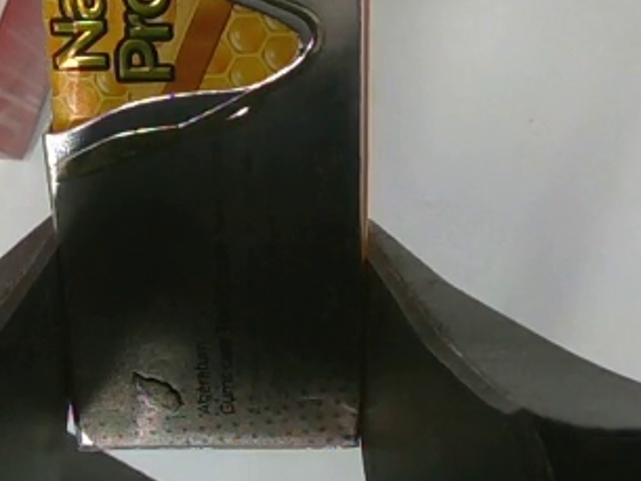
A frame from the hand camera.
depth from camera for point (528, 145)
11.9 in.
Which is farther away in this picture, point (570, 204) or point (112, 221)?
Point (570, 204).
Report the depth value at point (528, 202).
11.9 in.
